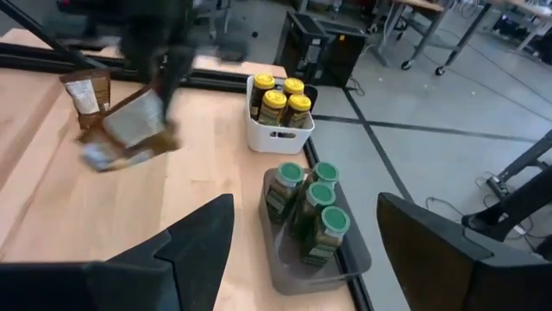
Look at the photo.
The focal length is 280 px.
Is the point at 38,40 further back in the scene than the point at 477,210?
no
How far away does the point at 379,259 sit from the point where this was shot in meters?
1.50
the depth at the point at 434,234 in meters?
0.07
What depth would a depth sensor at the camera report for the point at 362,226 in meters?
1.63
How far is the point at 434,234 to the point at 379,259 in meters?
1.60
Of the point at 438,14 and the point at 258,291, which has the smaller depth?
point at 258,291
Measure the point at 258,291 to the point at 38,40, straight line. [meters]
0.80
